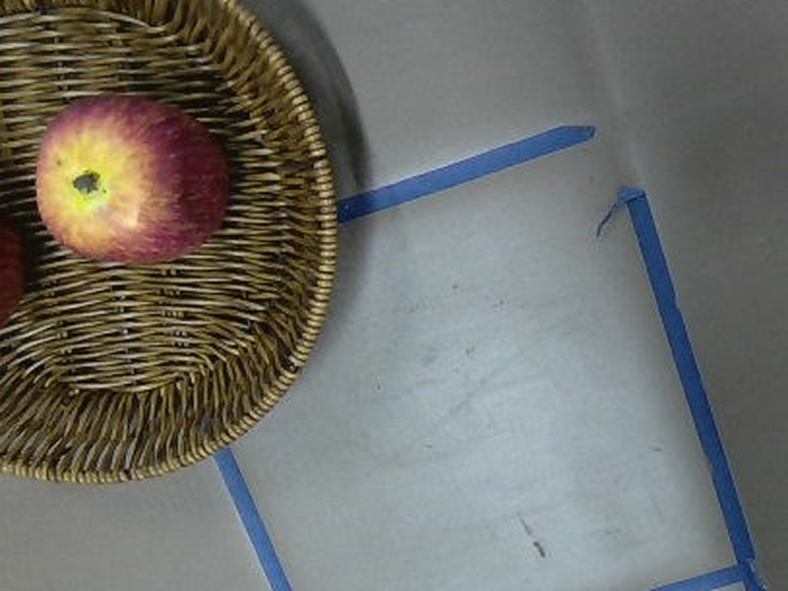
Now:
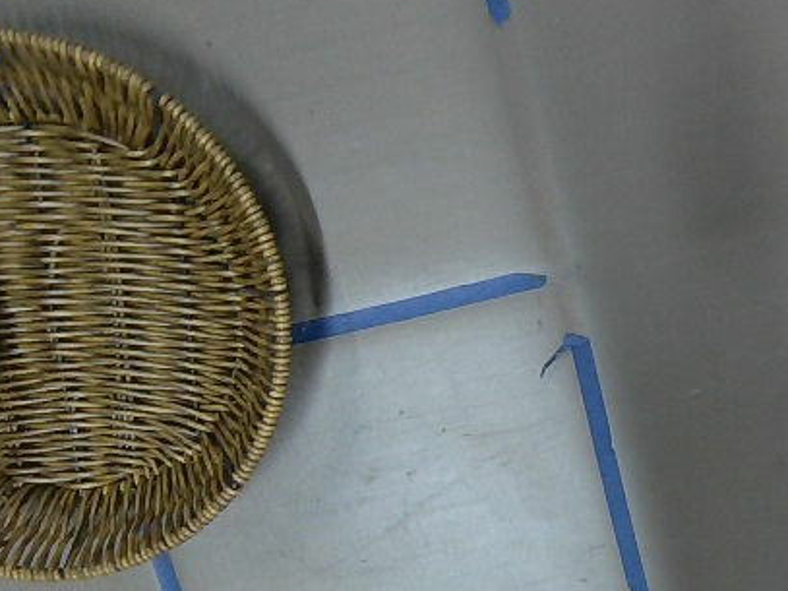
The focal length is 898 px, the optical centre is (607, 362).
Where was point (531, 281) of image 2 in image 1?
[578, 134]
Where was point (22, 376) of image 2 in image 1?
[67, 279]
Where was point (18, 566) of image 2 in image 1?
[83, 471]
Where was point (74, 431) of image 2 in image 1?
[125, 332]
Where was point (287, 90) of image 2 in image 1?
out of view
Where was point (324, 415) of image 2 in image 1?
[376, 296]
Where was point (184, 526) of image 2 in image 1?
[246, 415]
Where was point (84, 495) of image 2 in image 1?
[141, 397]
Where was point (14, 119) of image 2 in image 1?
[29, 5]
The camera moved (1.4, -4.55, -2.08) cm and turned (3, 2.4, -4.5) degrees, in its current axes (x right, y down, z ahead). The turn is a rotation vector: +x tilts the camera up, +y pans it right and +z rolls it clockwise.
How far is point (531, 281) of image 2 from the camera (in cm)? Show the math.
Match in image 1: (578, 134)
Lens distortion: small
With the camera's turn undone = (578, 134) rotated by (-3, -2.4, 4.5) degrees = (557, 180)
Disparity in y = 180 − 281 = -101 px
Pixels from centre = 180 − 362 = -182 px
Depth = (focal length × move down − pixels from centre × move ahead) ÷ disparity = (898 × (-4.55) − (-182) × (-2.08)) ÷ (-101) = (-4085.9 − 378.56) ÷ (-101) = -4464.46 ÷ (-101) = 44.2 cm
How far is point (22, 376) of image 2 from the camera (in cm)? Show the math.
Match in image 1: (67, 279)
Lens distortion: small
With the camera's turn undone = (67, 279) rotated by (-3, -2.4, 4.5) degrees = (24, 280)
Disparity in y = 280 − 376 = -96 px
Pixels from centre = 280 − 362 = -82 px
Depth = (focal length × move down − pixels from centre × move ahead) ÷ disparity = (898 × (-4.55) − (-82) × (-2.08)) ÷ (-96) = (-4085.9 − 170.56) ÷ (-96) = -4256.46 ÷ (-96) = 44.3 cm
